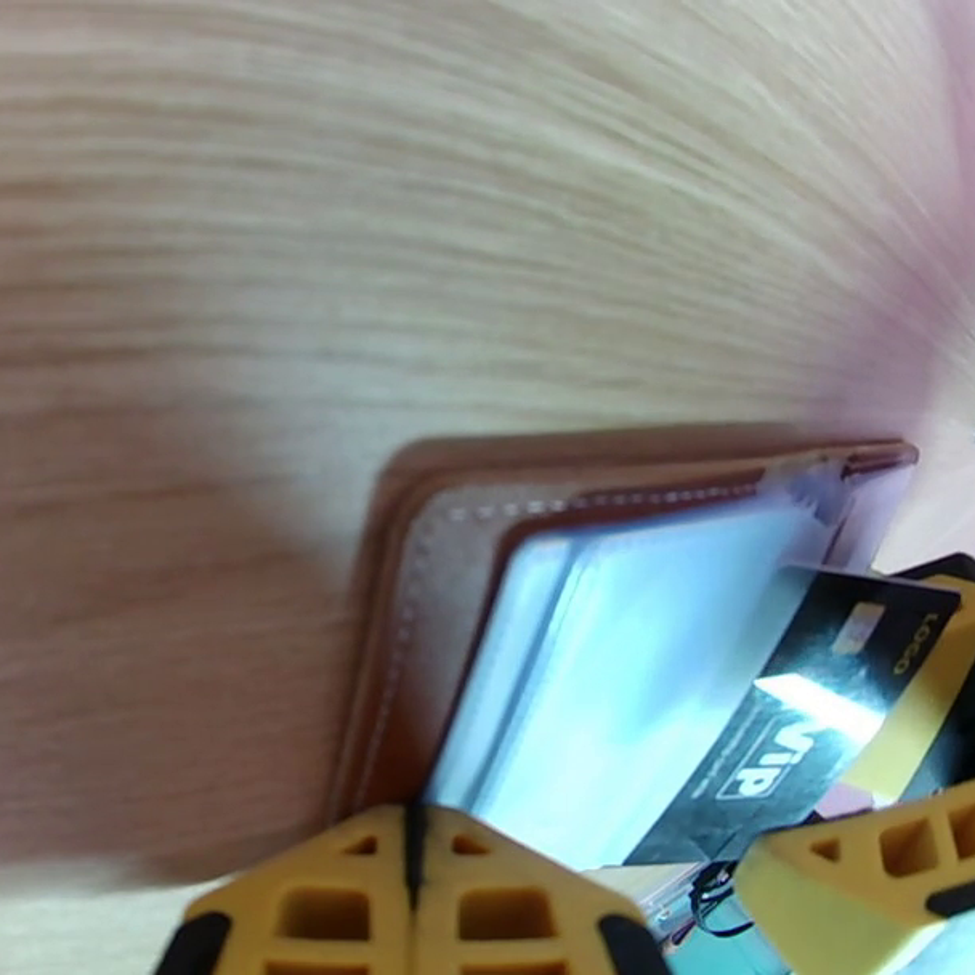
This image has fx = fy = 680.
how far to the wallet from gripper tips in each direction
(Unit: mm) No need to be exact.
right 3 millimetres, up 53 millimetres, back 0 millimetres
